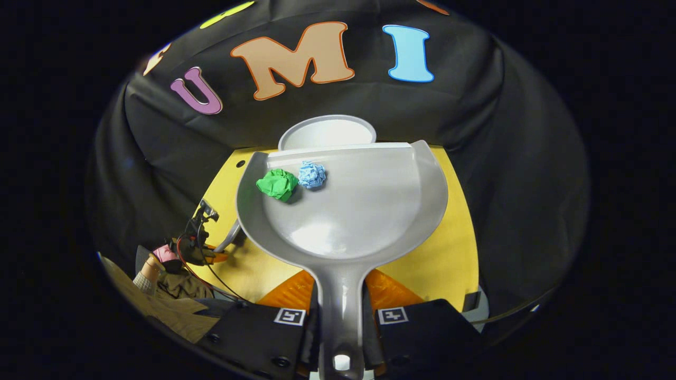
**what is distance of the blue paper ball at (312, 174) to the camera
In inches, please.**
I'd say 6.6 inches.

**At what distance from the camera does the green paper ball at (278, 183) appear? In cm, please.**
Somewhere near 16.3 centimetres.

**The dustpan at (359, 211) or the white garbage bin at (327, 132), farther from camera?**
The white garbage bin is farther.

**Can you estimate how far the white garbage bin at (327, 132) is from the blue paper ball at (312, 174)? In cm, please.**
roughly 31.7 centimetres

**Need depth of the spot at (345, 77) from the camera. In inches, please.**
Depth: 15.2 inches.

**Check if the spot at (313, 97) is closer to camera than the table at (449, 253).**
no

